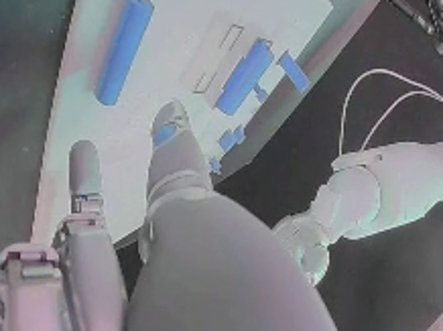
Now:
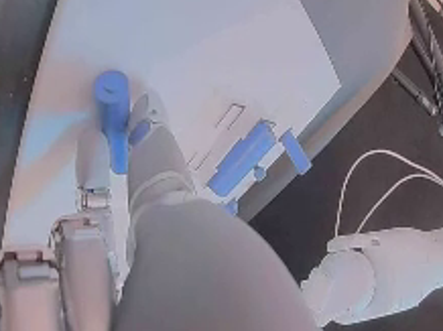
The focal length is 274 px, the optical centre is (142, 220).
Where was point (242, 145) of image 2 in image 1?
[244, 64]
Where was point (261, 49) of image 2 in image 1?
out of view
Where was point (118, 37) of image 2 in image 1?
out of view
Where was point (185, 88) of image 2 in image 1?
[193, 17]
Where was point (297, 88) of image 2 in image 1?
[291, 11]
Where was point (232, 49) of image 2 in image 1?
out of view
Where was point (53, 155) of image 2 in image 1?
[89, 85]
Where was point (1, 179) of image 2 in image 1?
[44, 113]
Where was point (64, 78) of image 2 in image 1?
[99, 17]
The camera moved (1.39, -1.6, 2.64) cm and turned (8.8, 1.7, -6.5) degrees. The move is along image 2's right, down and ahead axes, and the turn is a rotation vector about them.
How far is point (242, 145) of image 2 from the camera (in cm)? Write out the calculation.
Same point in image 1: (244, 64)
Lens distortion: too large to triangulate
Depth ≈ 19.1 cm
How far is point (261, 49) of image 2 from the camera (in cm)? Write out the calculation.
Same point in image 1: out of view, so can't triangulate
Depth ≈ 14.7 cm
